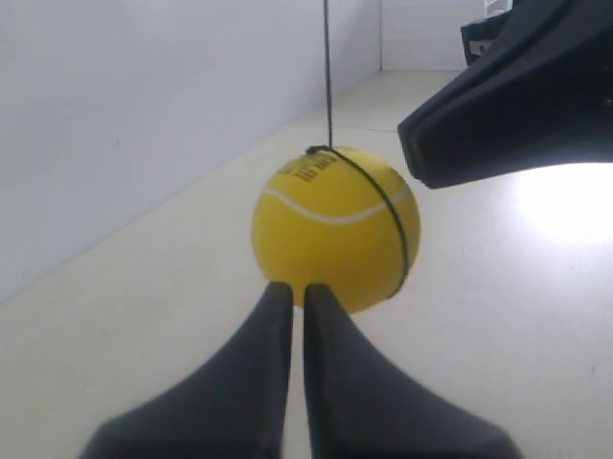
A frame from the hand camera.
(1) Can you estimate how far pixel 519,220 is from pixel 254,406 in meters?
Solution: I get 0.495 metres.
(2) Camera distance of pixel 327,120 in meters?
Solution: Approximately 0.857 metres.
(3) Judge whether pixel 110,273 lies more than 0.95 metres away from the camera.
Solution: no
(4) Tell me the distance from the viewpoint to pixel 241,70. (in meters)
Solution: I'd say 0.716 metres.
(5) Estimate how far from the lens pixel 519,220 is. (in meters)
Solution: Pixel 519,220 sits about 0.499 metres away.
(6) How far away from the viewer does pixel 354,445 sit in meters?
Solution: Roughly 0.051 metres from the viewpoint.
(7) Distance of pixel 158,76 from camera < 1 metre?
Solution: yes
